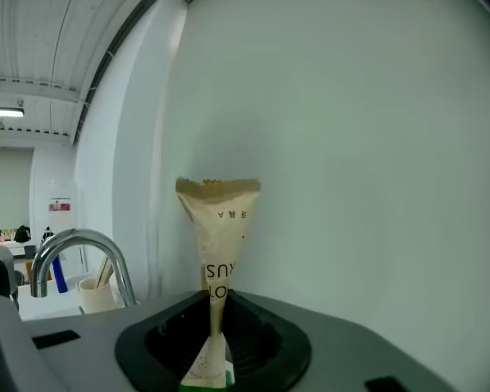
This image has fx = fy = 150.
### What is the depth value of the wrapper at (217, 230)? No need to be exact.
8cm.

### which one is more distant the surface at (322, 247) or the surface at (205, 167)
The surface at (205, 167).

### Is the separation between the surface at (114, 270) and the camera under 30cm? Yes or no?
Yes.

